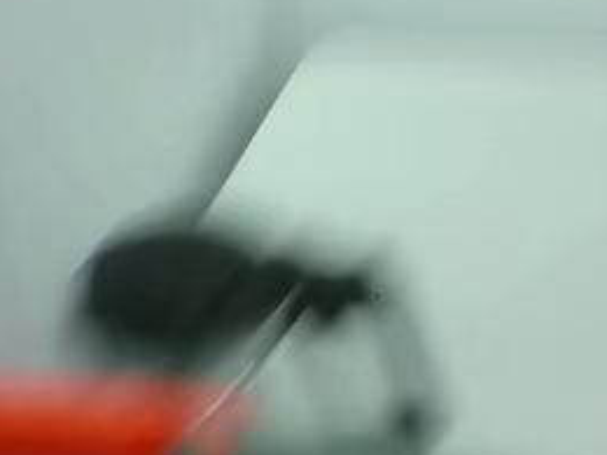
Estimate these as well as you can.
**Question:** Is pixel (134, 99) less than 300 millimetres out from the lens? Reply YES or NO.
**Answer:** NO

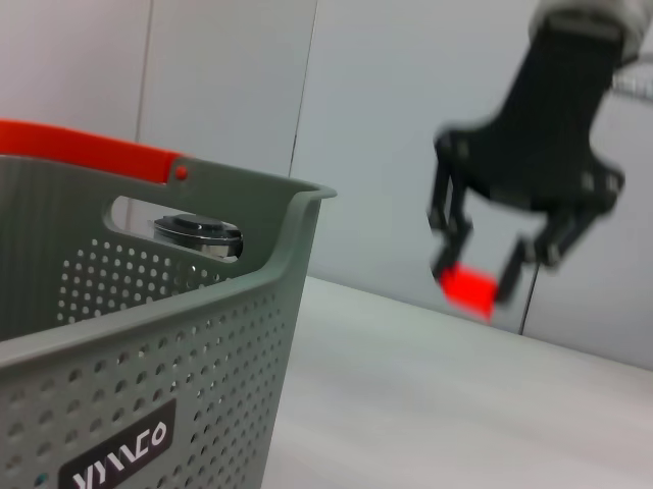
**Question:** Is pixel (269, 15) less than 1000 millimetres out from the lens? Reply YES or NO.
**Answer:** YES

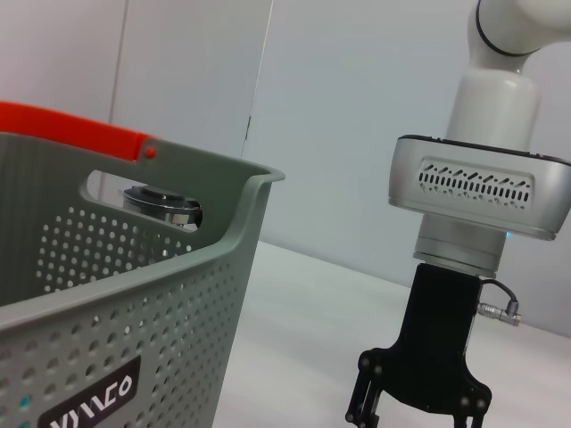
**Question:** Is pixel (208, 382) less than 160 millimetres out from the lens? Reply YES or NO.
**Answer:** NO

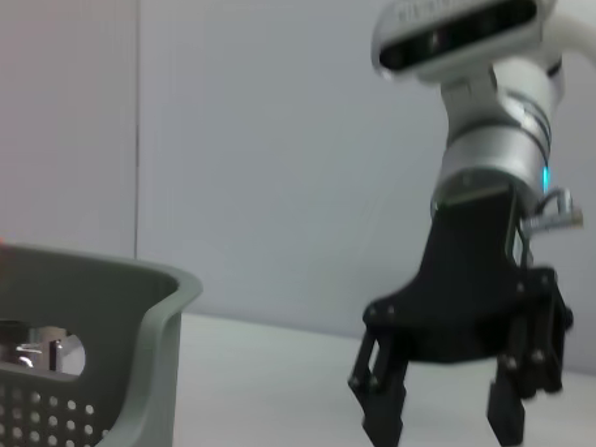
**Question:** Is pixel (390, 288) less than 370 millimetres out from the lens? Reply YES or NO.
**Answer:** NO

